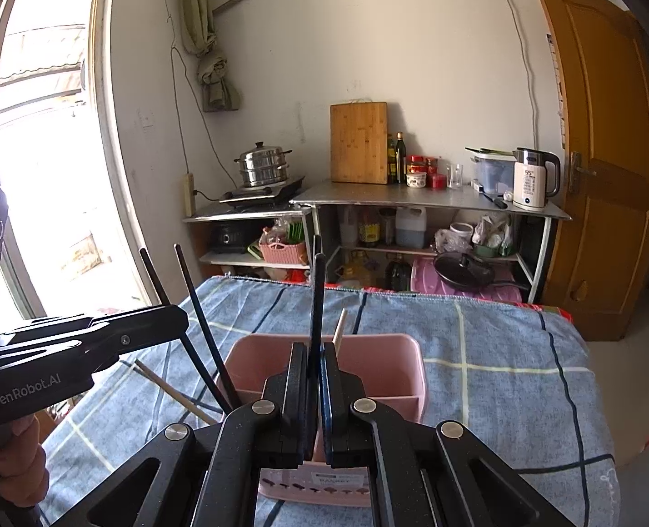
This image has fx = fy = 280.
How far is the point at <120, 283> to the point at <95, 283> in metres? roughly 0.57 m
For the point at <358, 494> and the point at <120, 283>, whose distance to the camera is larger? the point at <120, 283>
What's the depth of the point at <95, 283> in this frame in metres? roughly 2.41 m
